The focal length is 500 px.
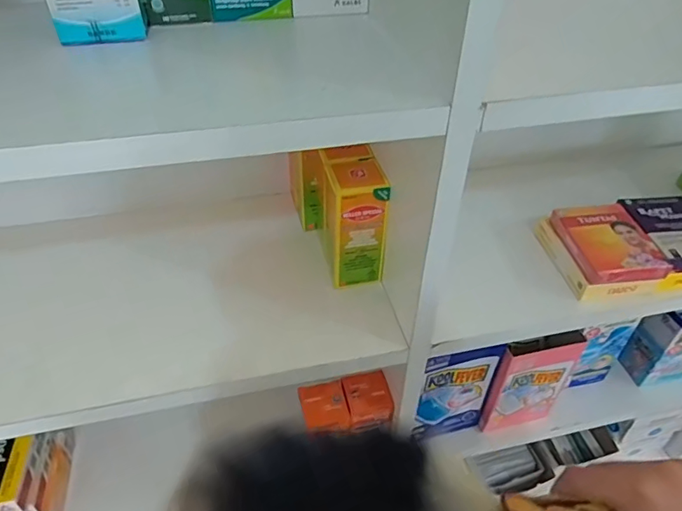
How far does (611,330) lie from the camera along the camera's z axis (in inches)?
22.71

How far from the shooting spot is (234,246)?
526mm

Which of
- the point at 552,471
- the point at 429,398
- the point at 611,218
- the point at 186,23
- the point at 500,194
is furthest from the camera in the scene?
the point at 552,471

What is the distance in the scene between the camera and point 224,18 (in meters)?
0.375

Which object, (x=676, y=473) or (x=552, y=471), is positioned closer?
(x=676, y=473)

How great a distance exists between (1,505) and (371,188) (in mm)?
433

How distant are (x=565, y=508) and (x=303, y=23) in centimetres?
39.0

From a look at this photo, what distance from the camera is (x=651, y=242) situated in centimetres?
46.5

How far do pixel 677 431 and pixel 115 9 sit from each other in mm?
920

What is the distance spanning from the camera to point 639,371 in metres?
0.651

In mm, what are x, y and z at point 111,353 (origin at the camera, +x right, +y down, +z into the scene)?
(-202, 86, 437)

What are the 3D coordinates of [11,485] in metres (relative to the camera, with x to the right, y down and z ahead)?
(-0.304, 0.212, 0.459)

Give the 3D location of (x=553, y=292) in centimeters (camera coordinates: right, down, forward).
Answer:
(21.5, 3.8, 50.4)

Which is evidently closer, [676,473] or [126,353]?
[676,473]

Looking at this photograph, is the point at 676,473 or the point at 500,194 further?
the point at 500,194

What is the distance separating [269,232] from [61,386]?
0.785 feet

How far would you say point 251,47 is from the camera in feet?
1.270

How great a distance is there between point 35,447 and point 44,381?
141 millimetres

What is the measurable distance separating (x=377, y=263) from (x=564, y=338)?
0.697ft

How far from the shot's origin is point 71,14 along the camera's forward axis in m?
0.325

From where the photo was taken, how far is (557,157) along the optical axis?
628mm

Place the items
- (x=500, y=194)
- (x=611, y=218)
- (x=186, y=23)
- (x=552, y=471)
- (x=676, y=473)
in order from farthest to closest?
(x=552, y=471)
(x=500, y=194)
(x=611, y=218)
(x=186, y=23)
(x=676, y=473)

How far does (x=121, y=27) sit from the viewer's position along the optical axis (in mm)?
336
